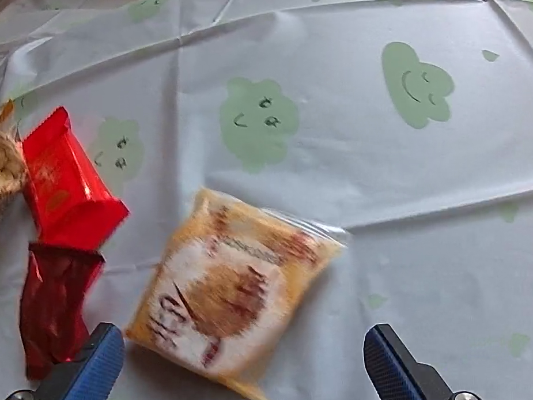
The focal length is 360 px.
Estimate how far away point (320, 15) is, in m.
0.211
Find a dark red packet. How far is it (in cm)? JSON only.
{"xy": [56, 300], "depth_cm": 15.0}
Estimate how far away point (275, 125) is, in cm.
18.6
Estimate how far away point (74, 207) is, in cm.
17.8
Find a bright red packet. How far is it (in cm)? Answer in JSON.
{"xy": [67, 185], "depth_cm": 18.5}
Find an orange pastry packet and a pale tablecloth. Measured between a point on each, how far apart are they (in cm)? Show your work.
Orange pastry packet: at (229, 283), depth ≈ 13.7 cm
Pale tablecloth: at (419, 231), depth ≈ 14.8 cm
Gap across the image ≈ 8.8 cm
Depth gap = 14.8 - 13.7 = 1.1 cm
Distance = sqrt(gap across the image^2 + depth gap^2) = sqrt(8.8^2 + 1.1^2) = 8.9 cm
